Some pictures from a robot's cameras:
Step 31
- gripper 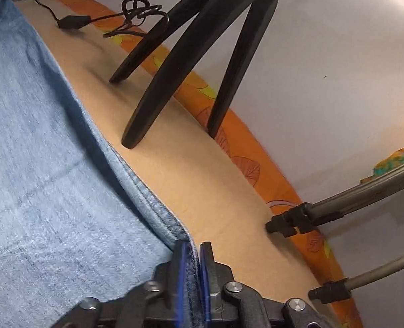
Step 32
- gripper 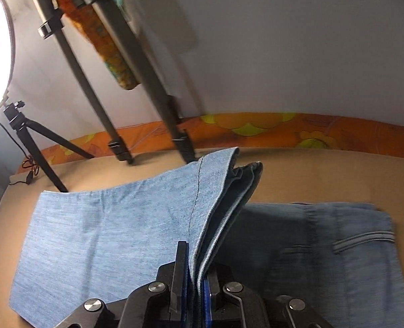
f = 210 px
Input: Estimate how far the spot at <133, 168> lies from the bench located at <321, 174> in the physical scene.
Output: Approx. 27.3 cm.
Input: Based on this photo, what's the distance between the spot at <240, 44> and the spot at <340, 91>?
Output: Approx. 16.4 cm.
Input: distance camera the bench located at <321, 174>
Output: Approx. 22.4 cm.
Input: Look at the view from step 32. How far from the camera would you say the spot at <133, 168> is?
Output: Approx. 31.5 cm.
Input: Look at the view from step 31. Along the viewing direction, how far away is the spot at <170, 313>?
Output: Approx. 5.7 cm.
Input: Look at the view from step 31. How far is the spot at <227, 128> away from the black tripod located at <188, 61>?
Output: Approx. 13.0 cm.
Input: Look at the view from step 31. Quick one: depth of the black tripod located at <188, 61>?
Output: Approx. 12.0 cm.
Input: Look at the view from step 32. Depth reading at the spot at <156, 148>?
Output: Approx. 33.0 cm.
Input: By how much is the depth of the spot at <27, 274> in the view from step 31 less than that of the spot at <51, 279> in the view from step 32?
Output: 9.7 cm.
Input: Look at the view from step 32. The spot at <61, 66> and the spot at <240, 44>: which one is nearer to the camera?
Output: The spot at <240, 44>.
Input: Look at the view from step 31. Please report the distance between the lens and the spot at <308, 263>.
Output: Approx. 20.6 cm.
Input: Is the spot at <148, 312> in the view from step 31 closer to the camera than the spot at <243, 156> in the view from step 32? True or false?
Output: True.
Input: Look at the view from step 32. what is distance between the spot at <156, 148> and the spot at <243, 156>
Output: Approx. 14.3 cm.
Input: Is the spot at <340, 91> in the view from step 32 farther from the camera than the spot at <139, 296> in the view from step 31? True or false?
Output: True.
